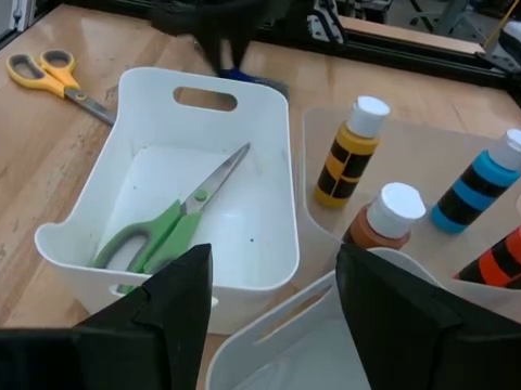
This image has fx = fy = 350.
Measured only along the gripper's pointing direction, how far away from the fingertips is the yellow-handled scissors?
Something like 31.2 cm.
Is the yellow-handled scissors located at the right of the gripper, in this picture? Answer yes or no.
no
